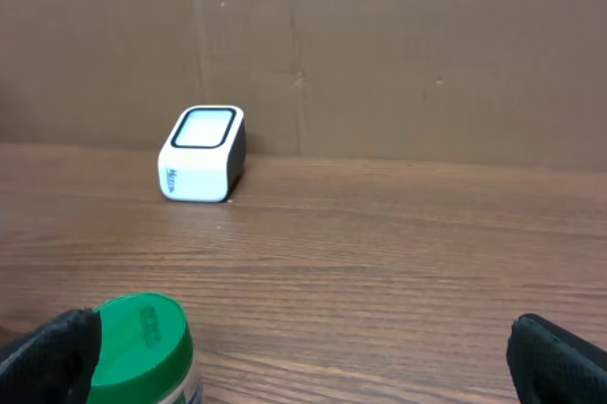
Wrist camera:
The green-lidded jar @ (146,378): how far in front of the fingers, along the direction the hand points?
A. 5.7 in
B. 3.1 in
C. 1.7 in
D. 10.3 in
B

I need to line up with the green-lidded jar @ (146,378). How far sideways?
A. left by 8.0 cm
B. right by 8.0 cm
A

